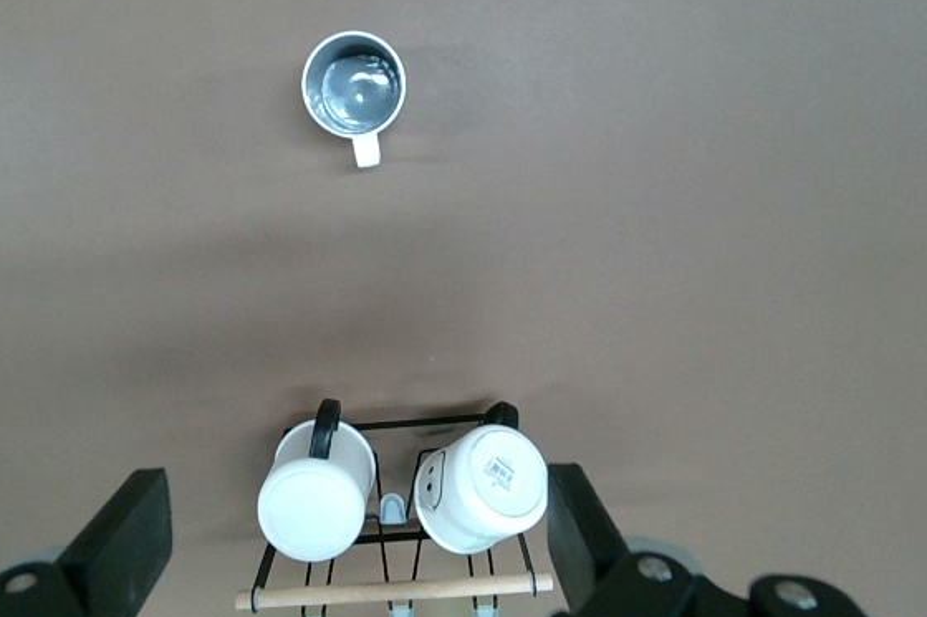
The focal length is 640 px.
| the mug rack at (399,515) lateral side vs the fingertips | right |
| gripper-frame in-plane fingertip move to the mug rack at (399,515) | right by 1.3 cm / down by 21.3 cm |
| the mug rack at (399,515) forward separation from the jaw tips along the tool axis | 35.5 cm |
